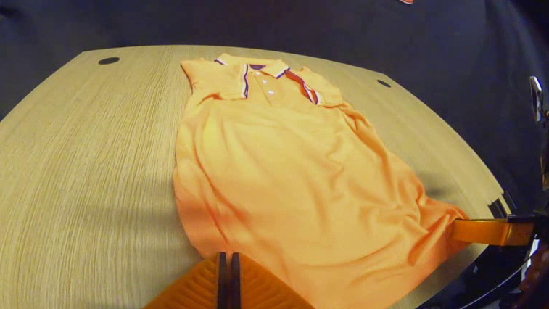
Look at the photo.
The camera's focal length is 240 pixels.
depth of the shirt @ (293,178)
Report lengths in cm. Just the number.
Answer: 26.4
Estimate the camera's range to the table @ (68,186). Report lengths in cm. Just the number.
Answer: 17.1
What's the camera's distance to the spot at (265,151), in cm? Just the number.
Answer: 28.7
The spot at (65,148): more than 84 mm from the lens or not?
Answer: Yes
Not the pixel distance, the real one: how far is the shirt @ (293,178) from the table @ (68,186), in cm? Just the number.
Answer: 25.4
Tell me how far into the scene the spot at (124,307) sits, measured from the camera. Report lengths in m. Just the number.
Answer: 0.111
